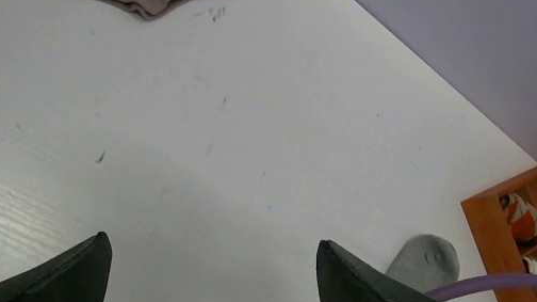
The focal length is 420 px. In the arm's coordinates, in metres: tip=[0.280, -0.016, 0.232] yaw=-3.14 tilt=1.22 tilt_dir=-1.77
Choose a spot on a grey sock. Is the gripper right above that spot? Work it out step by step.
Grey sock: at (426, 264)
Going straight down, the gripper lands at: (91, 286)
Gap right in the image: about 0.397 m
Gap up in the image: about 0.045 m
Image right, in the arm's axes = (cos(yaw), sin(yaw)) = (cos(-3.14), sin(-3.14)) = (-1.000, -0.002)
Image up, in the arm's axes = (-sin(yaw), cos(yaw)) = (0.002, -1.000)
Move = gap right * image right + gap up * image up = 0.397 * (-1.000, -0.002) + 0.045 * (0.002, -1.000) = (-0.397, -0.046) m
Goal = tip + move = (0.280, -0.016) + (-0.397, -0.046) = (-0.117, -0.062) m
Distance to move = sqrt((-0.397)^2 + (-0.046)^2) = 0.400 m
Lined up (within 0.02 m)? 0.400 >= 0.02, so no
